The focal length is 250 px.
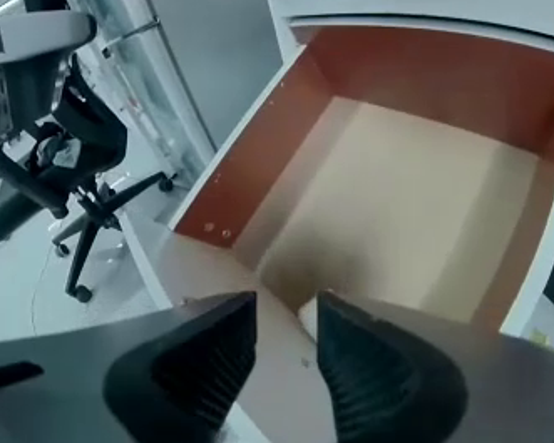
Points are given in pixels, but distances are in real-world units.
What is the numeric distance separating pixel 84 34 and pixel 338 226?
0.975 ft

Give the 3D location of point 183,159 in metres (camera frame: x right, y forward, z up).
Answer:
(-0.355, 0.900, 0.224)

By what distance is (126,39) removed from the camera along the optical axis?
0.47 meters

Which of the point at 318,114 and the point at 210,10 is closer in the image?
the point at 318,114

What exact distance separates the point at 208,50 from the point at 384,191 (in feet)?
1.79

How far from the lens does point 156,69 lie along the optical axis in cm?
46.8

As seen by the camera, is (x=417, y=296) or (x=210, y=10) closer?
(x=417, y=296)

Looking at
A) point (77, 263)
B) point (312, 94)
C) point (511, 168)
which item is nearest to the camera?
point (511, 168)

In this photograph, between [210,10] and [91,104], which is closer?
[210,10]

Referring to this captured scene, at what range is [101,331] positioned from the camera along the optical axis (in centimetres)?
7.3

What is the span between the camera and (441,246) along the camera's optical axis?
0.710ft

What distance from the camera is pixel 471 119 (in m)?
0.20

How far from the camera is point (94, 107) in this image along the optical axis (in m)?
0.65

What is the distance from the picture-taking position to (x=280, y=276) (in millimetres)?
299

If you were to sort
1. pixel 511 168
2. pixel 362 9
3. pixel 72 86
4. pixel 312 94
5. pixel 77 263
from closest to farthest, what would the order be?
pixel 362 9 → pixel 511 168 → pixel 312 94 → pixel 72 86 → pixel 77 263

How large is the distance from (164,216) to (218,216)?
2.821ft

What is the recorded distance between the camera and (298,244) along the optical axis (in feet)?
0.98

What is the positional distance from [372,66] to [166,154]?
104.5 centimetres

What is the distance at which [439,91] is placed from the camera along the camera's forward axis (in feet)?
0.65

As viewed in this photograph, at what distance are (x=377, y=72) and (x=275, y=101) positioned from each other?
0.393 feet

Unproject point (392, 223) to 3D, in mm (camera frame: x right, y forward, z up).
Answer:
(118, 248, -4)

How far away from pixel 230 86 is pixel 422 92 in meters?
0.55

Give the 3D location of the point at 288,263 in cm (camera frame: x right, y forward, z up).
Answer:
(1.3, 29.8, -4.9)
